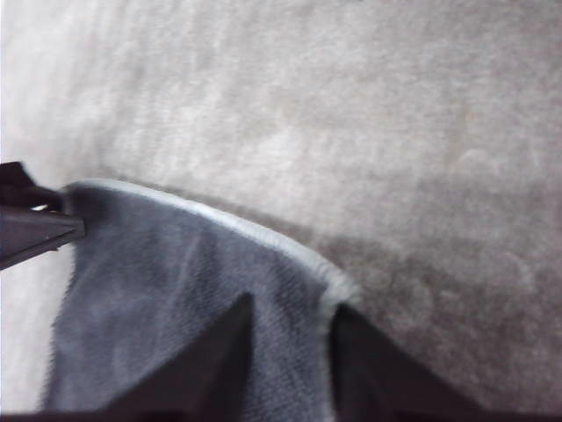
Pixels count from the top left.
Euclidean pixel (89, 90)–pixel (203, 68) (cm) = 16.4
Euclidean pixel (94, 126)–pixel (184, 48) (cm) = 12.1
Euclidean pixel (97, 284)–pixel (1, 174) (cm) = 9.1
